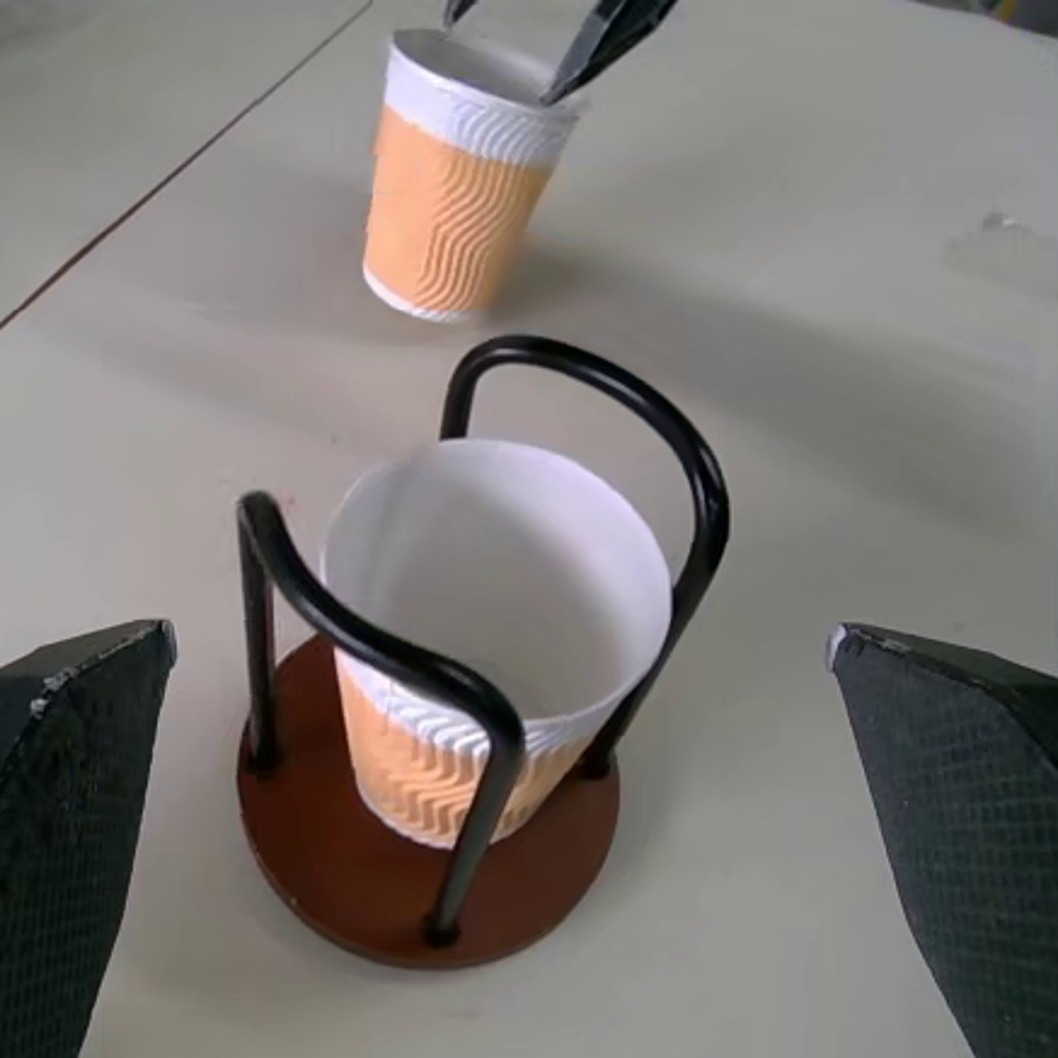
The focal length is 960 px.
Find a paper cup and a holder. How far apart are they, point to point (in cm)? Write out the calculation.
Paper cup: at (468, 146), depth ≈ 31.2 cm
Holder: at (398, 901), depth ≈ 23.6 cm
Offset in the image plane ≈ 22.4 cm
Depth offset = 31.2 − 23.6 = 7.6 cm
Straight-line distance = √(offset in the image plane² + depth offset²) = √(22.4² + 7.6²) = 23.7 cm
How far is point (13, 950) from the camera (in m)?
0.07
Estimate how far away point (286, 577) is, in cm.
15.6
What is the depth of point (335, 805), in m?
0.25
